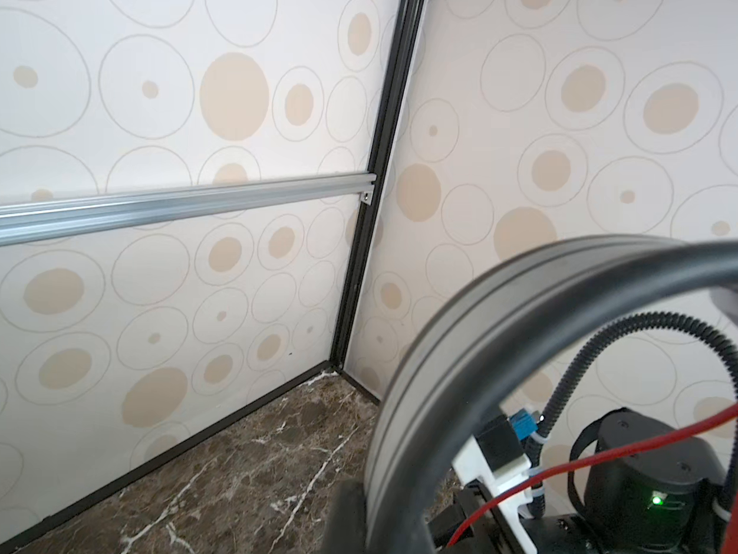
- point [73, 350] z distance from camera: 52.0 centimeters
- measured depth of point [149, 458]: 68.1 centimeters
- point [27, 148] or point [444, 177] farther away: point [444, 177]
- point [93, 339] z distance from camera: 53.4 centimeters
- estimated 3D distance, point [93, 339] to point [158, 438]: 24.1 centimeters
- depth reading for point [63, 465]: 57.9 centimeters
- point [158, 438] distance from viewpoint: 69.2 centimeters
